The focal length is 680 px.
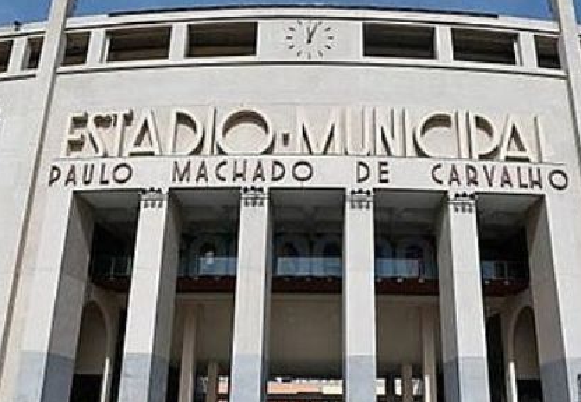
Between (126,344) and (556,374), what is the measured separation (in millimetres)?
17554

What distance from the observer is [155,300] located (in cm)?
2834

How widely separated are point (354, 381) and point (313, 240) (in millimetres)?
9496

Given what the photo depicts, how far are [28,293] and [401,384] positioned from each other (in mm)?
20808

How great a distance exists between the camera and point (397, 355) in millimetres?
37021

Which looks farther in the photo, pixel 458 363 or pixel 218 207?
pixel 218 207

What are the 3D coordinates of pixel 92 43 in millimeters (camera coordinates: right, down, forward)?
(-10194, -8147, 35188)

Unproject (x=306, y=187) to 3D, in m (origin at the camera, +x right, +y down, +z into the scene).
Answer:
(0.71, -0.59, 29.36)

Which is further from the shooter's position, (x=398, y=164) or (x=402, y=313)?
(x=402, y=313)

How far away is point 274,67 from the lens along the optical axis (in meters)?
32.6

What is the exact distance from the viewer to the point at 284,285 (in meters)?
32.9

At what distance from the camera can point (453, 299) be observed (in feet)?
92.3

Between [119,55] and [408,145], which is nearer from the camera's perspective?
[408,145]

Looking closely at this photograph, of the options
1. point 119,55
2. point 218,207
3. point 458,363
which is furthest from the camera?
point 119,55

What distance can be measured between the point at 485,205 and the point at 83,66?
68.3ft

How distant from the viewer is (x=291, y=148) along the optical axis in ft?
99.7

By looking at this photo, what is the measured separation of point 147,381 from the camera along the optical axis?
89.6 feet

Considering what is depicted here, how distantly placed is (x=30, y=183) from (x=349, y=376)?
16682mm

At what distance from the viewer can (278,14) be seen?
34.1 meters

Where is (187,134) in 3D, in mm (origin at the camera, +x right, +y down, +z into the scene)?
(-4770, -3118, 31766)

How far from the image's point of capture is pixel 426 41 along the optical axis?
36.1 m

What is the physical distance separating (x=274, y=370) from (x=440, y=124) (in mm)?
18092

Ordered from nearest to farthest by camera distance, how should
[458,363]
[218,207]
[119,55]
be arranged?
[458,363] < [218,207] < [119,55]
